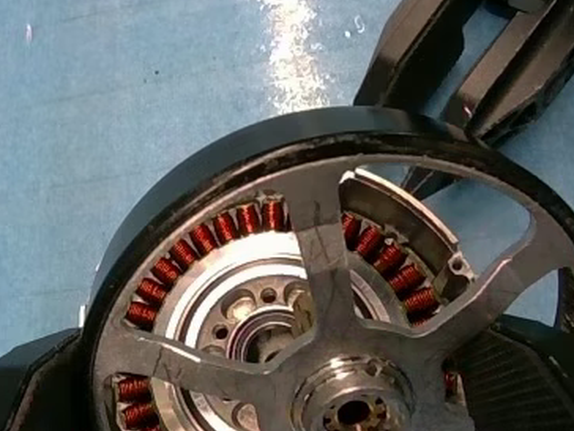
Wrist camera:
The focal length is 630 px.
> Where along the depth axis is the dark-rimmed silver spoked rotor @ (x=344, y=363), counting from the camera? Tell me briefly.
Roughly 8.9 centimetres.
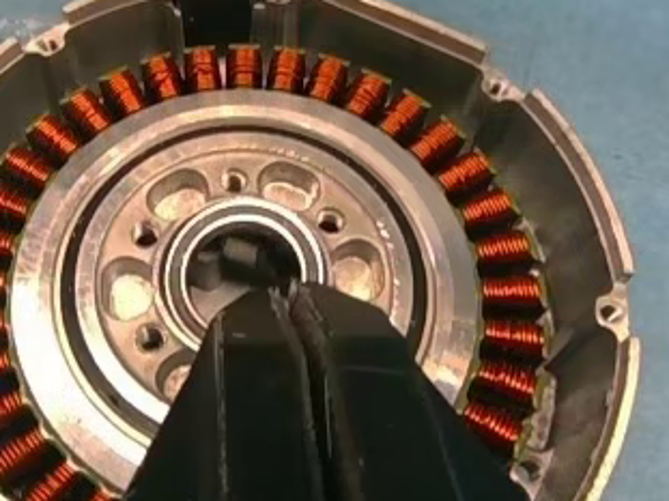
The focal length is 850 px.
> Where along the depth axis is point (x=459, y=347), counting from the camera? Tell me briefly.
Roughly 11.8 centimetres.
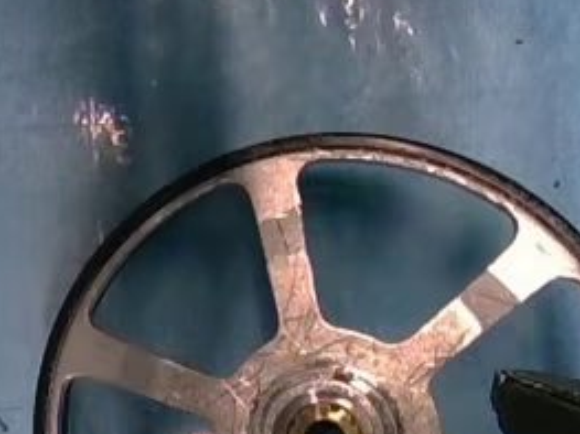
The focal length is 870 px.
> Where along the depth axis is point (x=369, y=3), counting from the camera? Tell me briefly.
Roughly 14.1 centimetres.
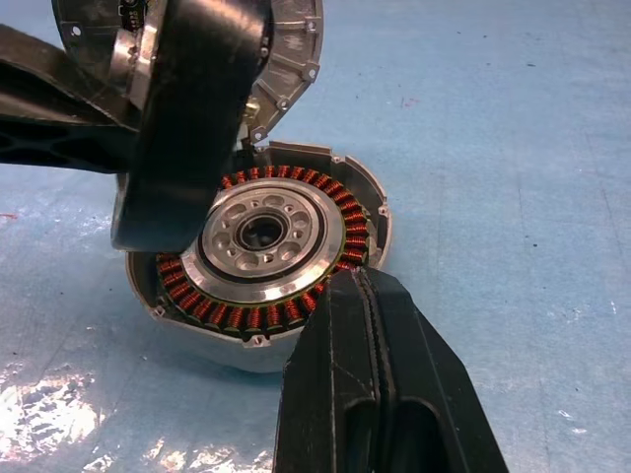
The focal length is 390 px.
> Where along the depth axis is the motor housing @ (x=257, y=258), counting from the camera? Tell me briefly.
Roughly 14.0 centimetres.
